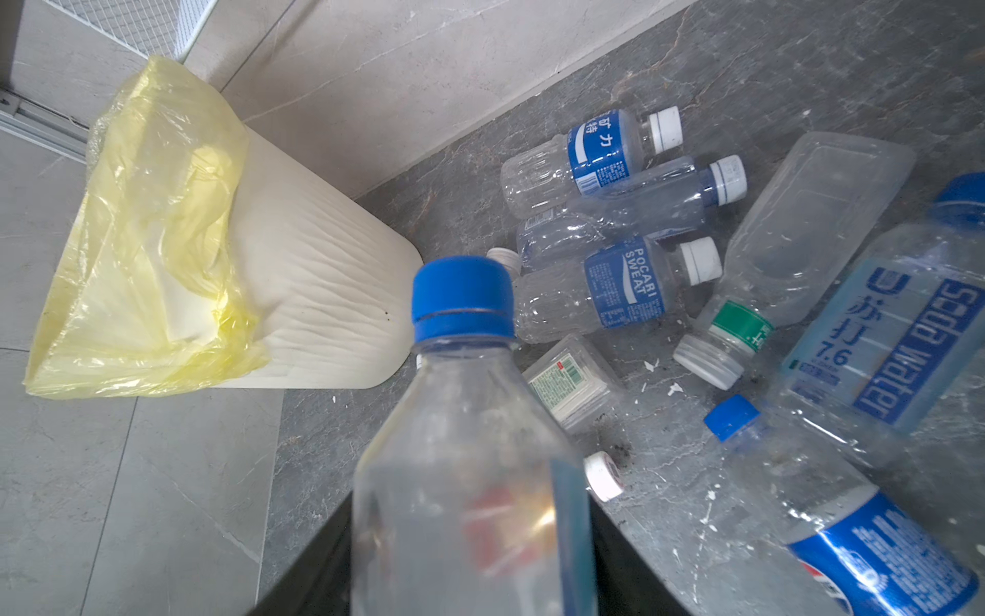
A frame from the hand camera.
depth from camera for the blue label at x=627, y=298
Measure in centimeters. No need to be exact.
Around 26 cm.
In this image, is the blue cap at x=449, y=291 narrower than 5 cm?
yes
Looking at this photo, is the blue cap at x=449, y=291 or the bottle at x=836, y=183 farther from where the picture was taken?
The bottle is further.
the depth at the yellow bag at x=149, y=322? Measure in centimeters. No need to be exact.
Close to 24 cm.
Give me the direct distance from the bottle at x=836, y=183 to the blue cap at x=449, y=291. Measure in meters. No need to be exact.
Looks like 0.27 m.
